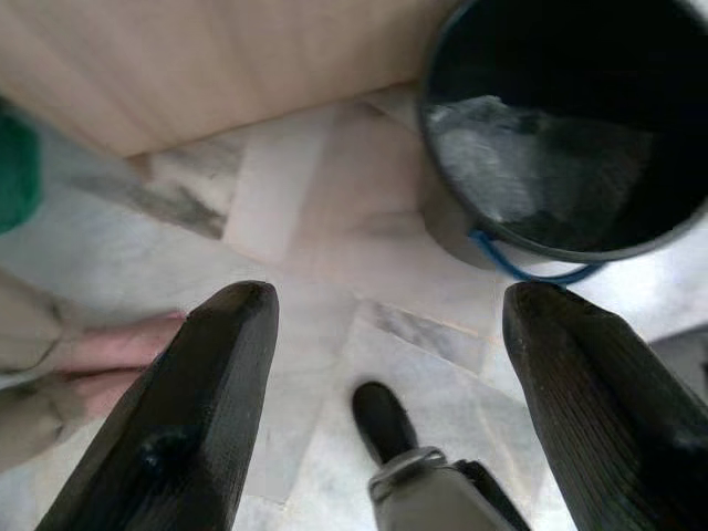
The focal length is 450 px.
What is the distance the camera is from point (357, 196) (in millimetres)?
675

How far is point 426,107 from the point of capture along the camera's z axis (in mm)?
393

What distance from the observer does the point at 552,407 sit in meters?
0.078

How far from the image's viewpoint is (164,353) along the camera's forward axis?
0.068 metres

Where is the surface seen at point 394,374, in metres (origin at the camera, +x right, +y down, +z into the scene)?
(0.055, 0.161, 0.635)

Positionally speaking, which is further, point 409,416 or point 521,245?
point 409,416

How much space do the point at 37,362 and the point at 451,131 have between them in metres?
0.544

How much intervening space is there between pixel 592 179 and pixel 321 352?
425 millimetres

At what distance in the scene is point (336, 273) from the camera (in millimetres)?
661

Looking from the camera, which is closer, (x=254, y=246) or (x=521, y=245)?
(x=521, y=245)

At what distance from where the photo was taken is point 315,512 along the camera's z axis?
0.611 metres

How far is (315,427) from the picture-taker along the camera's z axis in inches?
24.74

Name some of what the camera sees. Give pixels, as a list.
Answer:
- bin [437, 216]

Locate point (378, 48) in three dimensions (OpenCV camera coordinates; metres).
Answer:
(0.027, -0.250, 0.515)

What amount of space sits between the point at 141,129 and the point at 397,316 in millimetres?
423

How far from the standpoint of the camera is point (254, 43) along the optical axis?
451 mm

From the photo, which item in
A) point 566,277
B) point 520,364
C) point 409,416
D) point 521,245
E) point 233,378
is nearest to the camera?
point 233,378

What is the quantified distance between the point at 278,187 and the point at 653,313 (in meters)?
0.589
